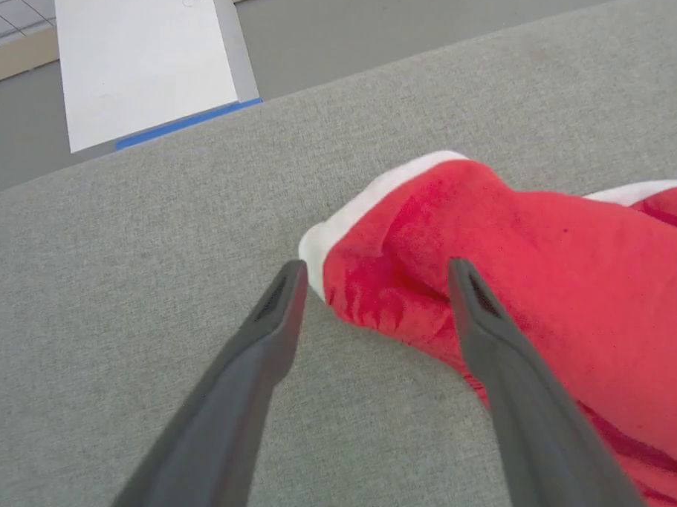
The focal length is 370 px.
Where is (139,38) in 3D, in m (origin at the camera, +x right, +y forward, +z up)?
(-0.258, 0.472, 0.280)

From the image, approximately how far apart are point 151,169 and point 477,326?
0.20 metres

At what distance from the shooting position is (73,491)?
0.18 meters

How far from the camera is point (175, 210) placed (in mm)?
200

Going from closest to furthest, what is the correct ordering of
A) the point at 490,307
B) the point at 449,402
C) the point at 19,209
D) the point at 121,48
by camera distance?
1. the point at 490,307
2. the point at 449,402
3. the point at 19,209
4. the point at 121,48

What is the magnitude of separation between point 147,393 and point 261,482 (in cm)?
6.9

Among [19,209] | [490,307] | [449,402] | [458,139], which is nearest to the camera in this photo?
[490,307]

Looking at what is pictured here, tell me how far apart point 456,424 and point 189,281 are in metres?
0.15

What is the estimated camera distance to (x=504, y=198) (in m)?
0.14

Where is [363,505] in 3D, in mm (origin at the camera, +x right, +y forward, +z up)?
(11, 160, -112)

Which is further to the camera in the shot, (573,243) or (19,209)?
(19,209)

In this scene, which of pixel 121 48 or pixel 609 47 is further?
pixel 121 48

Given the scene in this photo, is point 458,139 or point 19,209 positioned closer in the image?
point 458,139

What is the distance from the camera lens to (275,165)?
0.20 metres

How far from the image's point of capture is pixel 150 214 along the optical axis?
201 millimetres

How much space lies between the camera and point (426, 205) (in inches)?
5.51

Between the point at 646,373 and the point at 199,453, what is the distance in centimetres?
14.1

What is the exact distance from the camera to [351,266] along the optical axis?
0.15 metres

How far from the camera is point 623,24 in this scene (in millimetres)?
195

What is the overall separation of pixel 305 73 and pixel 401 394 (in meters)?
0.58

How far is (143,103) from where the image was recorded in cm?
45.3

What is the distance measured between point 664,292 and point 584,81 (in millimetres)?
130

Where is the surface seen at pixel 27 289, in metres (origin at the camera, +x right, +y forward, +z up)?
(-0.167, 0.201, -0.019)
